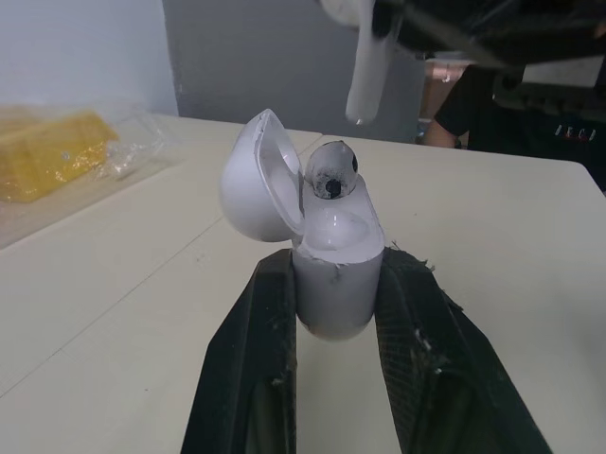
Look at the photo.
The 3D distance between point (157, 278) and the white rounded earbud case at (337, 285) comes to 264 mm.
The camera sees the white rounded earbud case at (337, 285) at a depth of 77 mm.
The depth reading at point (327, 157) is 87 mm.
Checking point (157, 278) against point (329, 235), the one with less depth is point (329, 235).
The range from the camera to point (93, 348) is 244 mm.
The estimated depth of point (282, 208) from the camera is 77 mm.
